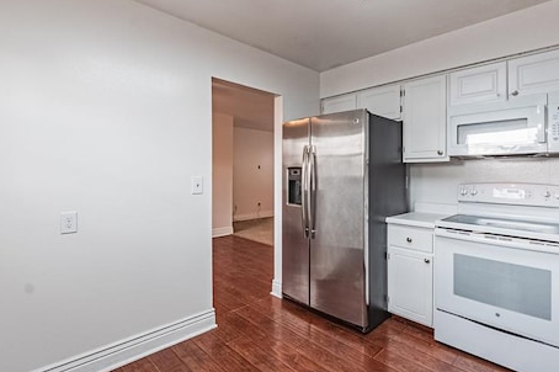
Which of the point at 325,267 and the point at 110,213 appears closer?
the point at 110,213

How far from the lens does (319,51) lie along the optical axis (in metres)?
2.94

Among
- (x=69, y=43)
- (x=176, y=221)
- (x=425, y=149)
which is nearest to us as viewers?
(x=69, y=43)

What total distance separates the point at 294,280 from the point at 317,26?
233cm

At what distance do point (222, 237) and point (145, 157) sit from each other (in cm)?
431

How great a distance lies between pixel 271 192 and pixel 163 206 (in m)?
6.50

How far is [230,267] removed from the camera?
4166 mm

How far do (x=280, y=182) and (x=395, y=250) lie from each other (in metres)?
1.29

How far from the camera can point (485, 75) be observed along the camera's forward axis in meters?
2.45

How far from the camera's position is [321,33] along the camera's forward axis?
8.48 feet

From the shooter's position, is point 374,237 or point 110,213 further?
point 374,237

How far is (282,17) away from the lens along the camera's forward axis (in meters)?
2.30

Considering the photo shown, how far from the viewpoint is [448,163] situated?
288 cm

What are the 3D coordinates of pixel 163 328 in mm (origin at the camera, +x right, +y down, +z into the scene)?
(-899, 1090, 2242)

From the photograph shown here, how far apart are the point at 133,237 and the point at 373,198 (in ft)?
6.30

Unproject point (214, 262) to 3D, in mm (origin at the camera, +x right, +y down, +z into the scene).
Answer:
(-981, 1150, 4391)

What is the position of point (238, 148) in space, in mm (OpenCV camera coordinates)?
(-1126, -1013, 7811)

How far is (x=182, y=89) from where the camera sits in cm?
231

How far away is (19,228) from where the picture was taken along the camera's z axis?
5.39ft

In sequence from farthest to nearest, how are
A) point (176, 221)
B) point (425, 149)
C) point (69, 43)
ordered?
point (425, 149), point (176, 221), point (69, 43)

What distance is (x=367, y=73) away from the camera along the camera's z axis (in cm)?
317

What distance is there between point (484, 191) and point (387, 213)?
0.82 metres
